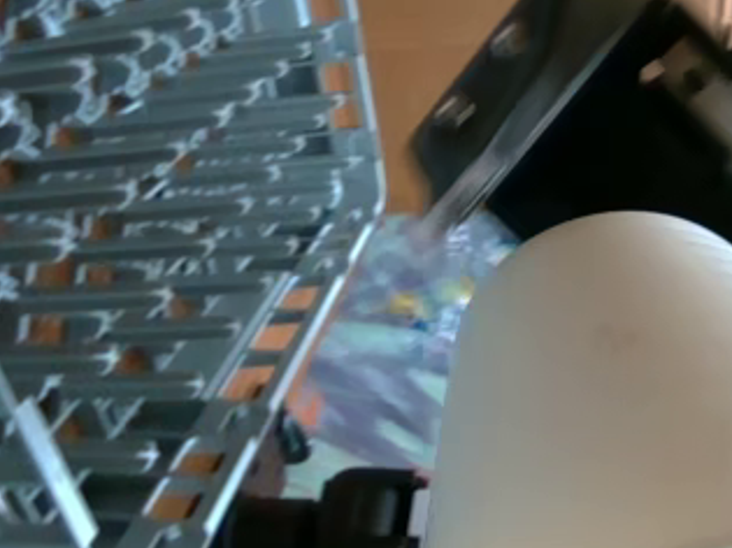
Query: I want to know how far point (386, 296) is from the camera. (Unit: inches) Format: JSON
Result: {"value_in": 42.1}
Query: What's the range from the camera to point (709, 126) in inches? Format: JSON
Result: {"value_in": 6.9}
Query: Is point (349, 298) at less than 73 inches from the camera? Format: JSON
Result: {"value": true}
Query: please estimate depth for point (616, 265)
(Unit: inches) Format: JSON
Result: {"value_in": 4.1}
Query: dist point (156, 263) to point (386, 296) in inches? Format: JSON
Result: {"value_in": 24.8}
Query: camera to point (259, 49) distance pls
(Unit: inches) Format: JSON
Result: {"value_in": 22.1}
